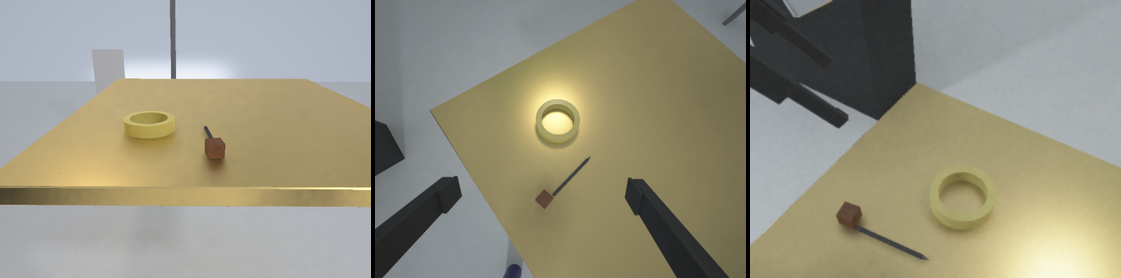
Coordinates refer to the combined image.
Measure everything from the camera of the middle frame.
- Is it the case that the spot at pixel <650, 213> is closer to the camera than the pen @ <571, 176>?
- Yes.
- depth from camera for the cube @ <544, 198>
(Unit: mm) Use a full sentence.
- In this image, the depth of the cube @ <544, 198> is roughly 308 mm.
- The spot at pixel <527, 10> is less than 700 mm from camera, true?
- No.
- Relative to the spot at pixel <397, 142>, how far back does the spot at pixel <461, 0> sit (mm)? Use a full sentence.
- The additional distance from the camera to the spot at pixel <461, 0>, beyond the spot at pixel <397, 142>, is 377 mm.
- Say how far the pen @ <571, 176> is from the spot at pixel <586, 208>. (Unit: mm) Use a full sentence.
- The spot at pixel <586, 208> lies at a distance from the pen @ <571, 176> of about 73 mm.
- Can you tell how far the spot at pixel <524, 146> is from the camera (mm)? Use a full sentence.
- Relative to the camera, the spot at pixel <524, 146> sits at a depth of 360 mm.
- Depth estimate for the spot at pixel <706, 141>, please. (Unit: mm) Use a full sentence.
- The range from the camera to the spot at pixel <706, 141> is 403 mm.
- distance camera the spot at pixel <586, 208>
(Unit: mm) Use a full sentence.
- The depth at the spot at pixel <586, 208> is 334 mm.
